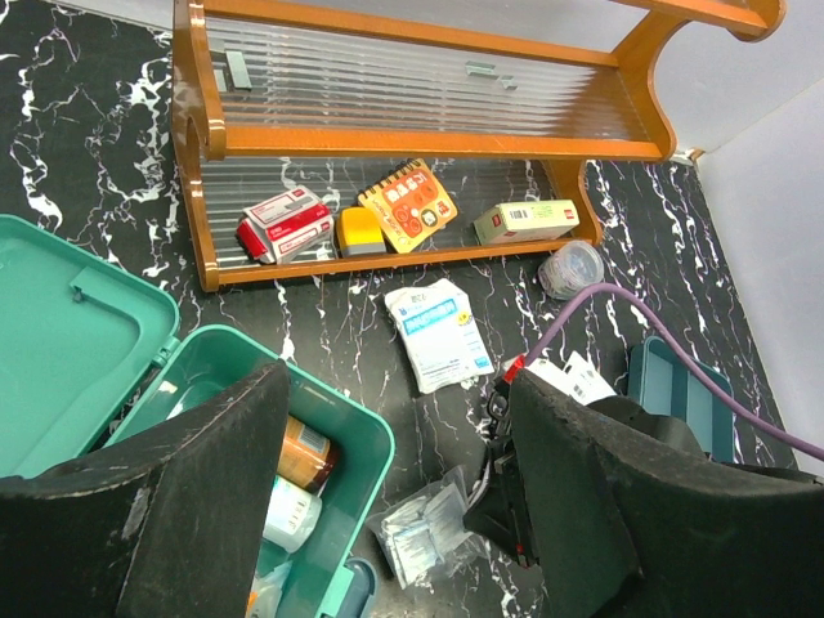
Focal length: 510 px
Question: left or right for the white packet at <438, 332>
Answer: right

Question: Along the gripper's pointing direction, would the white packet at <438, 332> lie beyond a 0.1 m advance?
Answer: yep

